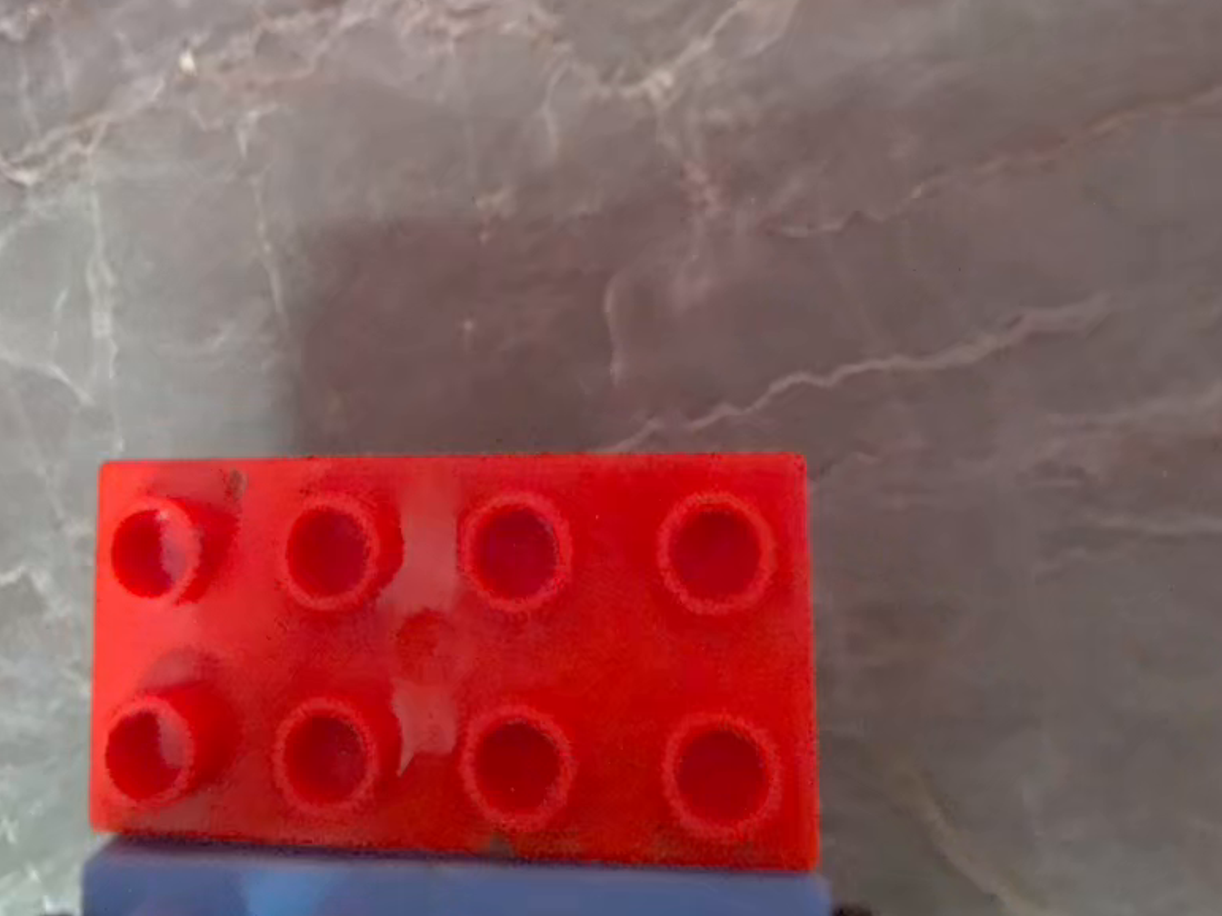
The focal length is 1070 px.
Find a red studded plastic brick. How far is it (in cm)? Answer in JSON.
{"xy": [408, 655], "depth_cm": 9.0}
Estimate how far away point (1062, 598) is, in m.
0.12
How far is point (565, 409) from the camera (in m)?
0.13
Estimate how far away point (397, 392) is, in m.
0.13
